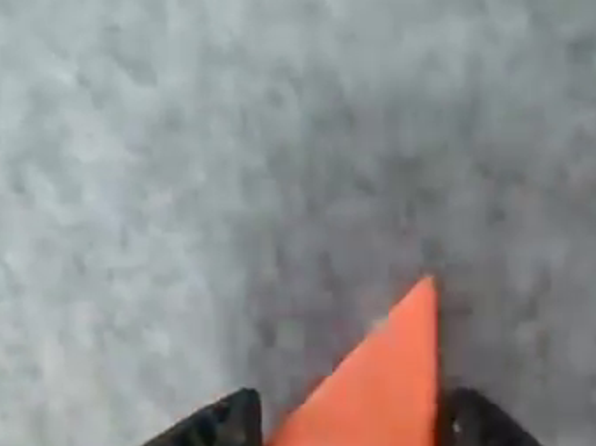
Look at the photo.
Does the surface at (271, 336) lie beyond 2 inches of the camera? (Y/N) Y
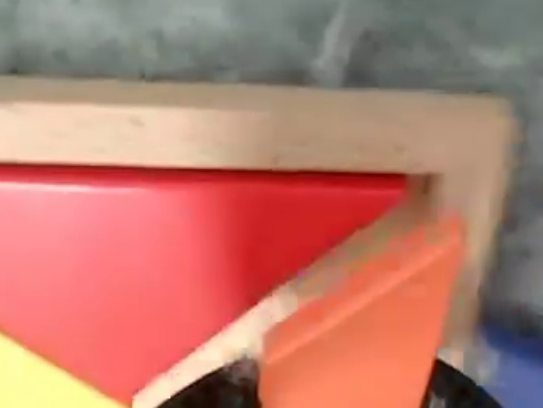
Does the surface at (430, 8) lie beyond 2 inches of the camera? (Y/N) Y
